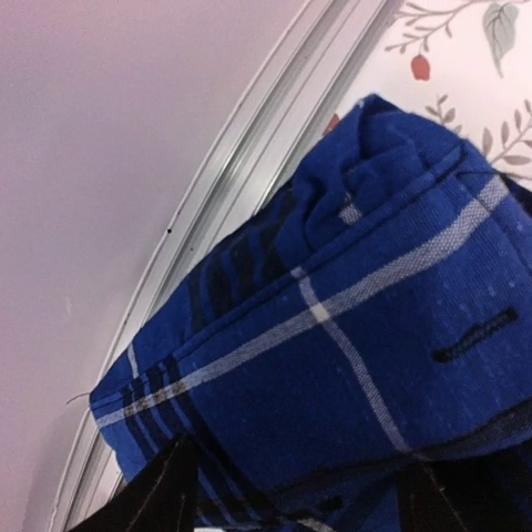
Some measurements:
| the cloth at (411, 310) side-to-side offset (m; positive means right) | 0.020 |
| up-down alignment to the cloth at (411, 310), tool frame (m; use signs: + is down) | -0.051 |
